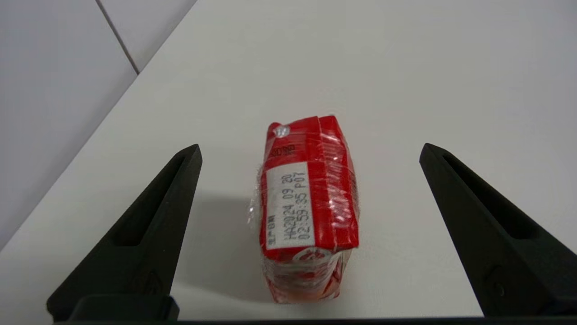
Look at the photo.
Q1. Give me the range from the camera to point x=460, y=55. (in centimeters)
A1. 26.8 cm

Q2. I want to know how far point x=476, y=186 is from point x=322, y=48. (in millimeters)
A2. 223 mm

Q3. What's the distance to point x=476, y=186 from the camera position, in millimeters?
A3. 94 mm

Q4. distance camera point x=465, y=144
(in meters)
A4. 0.212 m

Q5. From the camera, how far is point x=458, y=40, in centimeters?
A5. 28.0 cm

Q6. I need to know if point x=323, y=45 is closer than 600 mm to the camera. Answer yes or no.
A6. Yes

